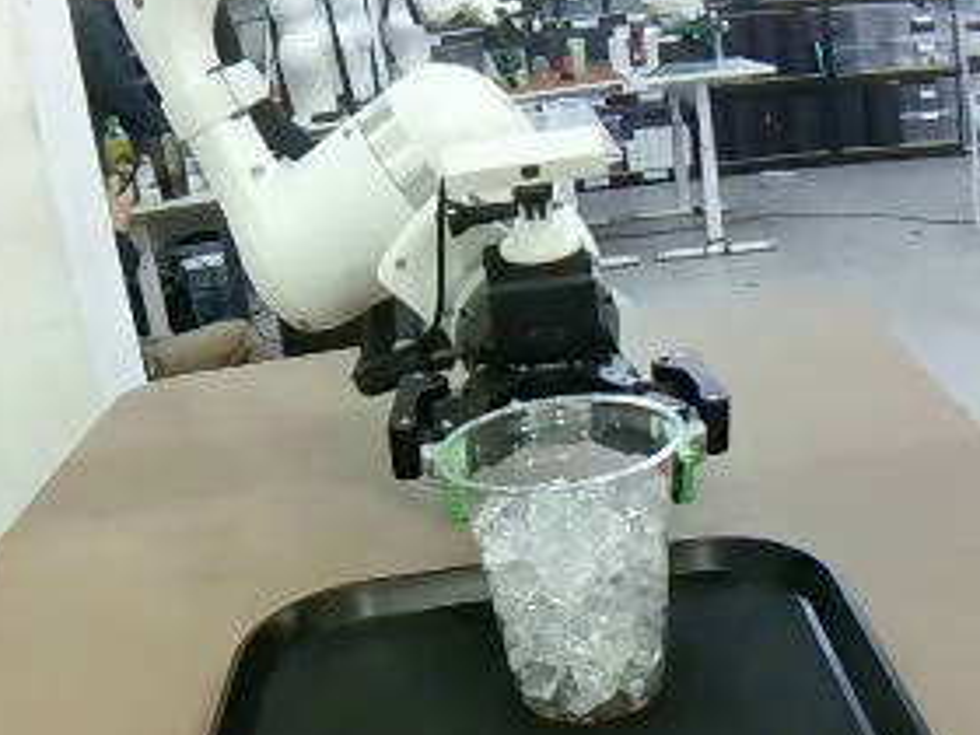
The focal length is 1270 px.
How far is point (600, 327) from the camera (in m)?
0.606
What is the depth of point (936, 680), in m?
0.467
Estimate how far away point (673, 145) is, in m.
5.495
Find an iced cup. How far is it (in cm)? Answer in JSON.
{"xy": [575, 544], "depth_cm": 45.1}
